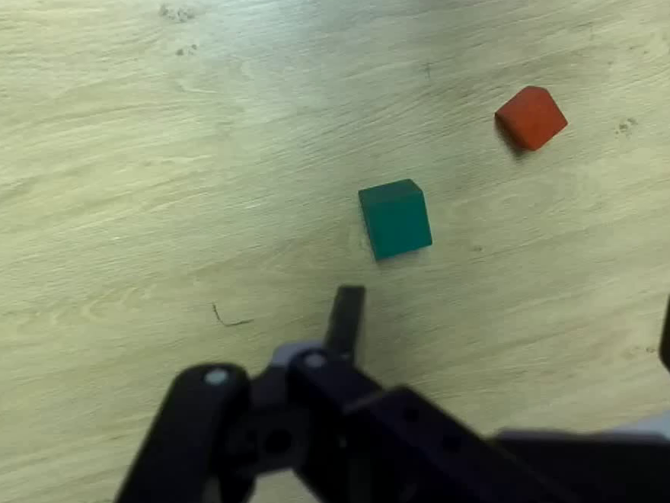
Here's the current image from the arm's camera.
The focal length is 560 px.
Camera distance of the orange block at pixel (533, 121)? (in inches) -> It's roughly 19.1 inches from the lens.
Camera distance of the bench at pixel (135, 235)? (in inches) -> It's roughly 18.8 inches from the lens.
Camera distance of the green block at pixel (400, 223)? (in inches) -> It's roughly 18.8 inches from the lens.
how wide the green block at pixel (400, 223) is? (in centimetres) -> Something like 5.5 centimetres.
